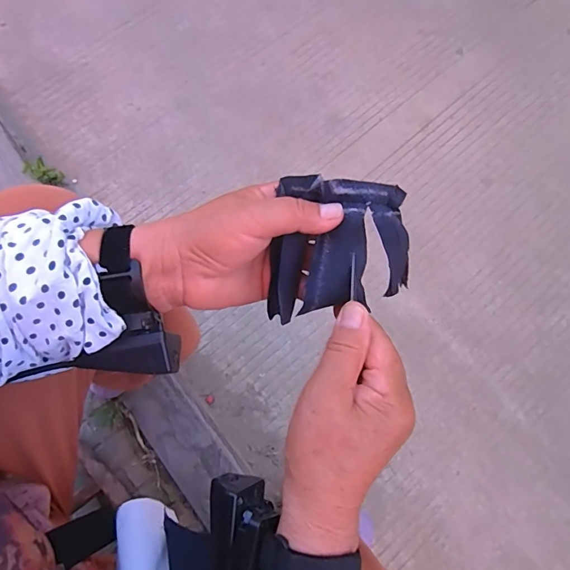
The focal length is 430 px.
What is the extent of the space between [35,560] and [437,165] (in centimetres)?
103.5

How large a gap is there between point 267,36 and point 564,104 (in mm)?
774

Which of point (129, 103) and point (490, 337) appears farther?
point (129, 103)

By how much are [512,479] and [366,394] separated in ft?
2.71

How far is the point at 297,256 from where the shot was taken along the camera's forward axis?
0.31 m

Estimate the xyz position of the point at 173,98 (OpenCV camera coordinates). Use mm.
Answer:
(-279, -468, 1072)

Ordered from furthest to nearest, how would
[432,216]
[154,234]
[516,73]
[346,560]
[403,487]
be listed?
[516,73] > [432,216] > [403,487] > [154,234] > [346,560]

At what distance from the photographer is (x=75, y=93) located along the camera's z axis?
108.0 cm

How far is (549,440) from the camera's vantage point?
89.1 centimetres

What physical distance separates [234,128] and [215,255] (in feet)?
2.93

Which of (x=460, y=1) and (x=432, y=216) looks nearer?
(x=432, y=216)

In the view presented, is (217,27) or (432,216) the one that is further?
(217,27)

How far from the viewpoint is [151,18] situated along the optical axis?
1.16 m

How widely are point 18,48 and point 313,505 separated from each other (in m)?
1.36

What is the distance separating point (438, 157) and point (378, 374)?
911 mm

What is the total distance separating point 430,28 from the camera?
1139 millimetres

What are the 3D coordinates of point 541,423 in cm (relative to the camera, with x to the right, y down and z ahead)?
(53.8, 29.0, 89.7)

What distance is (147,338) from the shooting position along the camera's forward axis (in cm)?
29.9

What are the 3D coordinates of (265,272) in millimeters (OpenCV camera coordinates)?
(-15, -9, 333)

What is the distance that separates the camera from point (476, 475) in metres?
0.88

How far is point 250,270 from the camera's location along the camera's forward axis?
1.054 feet

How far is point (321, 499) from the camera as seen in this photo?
243 millimetres

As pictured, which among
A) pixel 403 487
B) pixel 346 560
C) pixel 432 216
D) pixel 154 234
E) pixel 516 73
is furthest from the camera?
pixel 516 73
